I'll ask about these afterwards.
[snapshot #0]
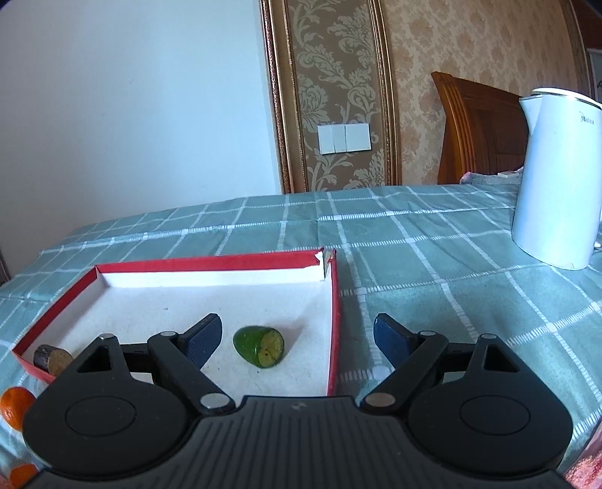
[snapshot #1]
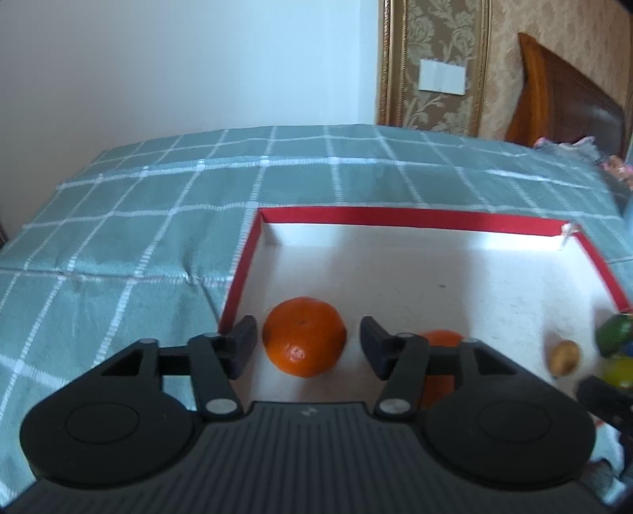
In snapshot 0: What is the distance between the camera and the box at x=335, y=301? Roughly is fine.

8 inches.

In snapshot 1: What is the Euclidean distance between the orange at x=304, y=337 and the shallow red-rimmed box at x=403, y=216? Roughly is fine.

6 inches.

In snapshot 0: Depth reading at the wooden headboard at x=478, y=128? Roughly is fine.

34 inches.

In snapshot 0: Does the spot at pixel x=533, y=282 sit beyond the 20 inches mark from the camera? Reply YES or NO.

NO.

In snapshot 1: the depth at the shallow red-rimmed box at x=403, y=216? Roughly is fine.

9 inches.

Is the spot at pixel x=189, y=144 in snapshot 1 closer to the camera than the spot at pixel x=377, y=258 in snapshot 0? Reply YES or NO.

NO.

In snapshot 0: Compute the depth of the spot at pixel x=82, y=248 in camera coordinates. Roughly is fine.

19 inches.

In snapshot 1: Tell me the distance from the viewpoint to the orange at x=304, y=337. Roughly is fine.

5 inches.

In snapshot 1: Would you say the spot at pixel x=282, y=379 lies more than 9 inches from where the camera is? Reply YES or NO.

NO.

